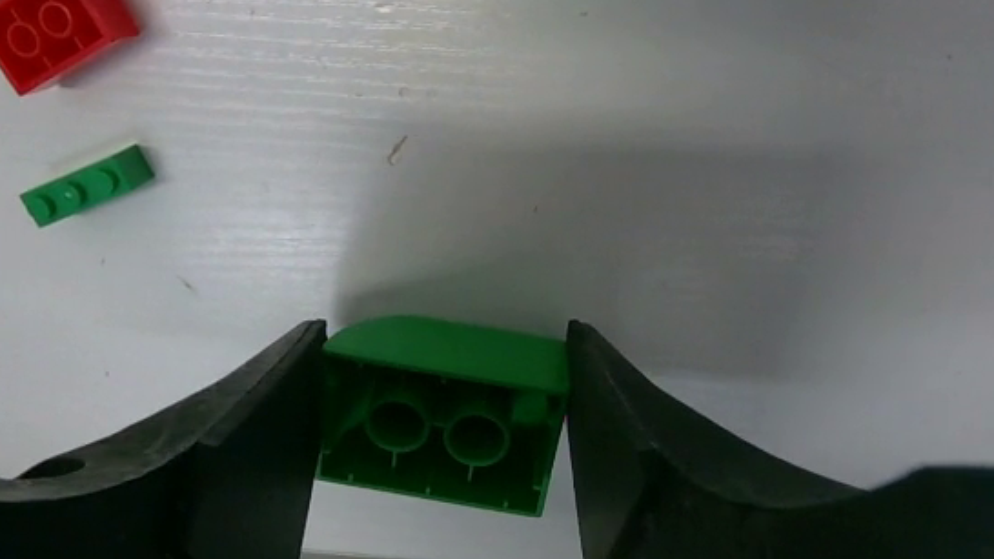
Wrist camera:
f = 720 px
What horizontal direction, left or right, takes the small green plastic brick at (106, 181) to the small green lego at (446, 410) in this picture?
right

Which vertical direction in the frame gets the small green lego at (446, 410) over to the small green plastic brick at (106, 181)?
up

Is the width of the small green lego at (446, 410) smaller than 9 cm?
yes

